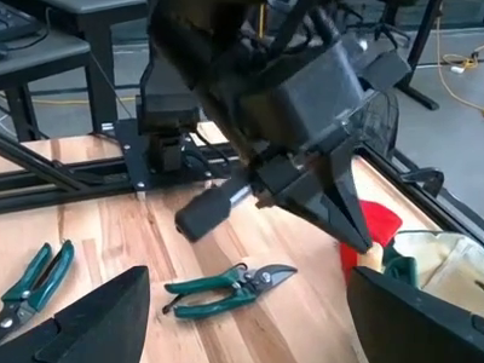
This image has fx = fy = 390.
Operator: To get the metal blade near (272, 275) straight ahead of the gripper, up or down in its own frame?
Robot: Move down.
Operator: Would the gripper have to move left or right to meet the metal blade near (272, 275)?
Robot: Right, that's it.
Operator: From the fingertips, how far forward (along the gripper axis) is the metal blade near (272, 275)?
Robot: I'd say 13.6 in.
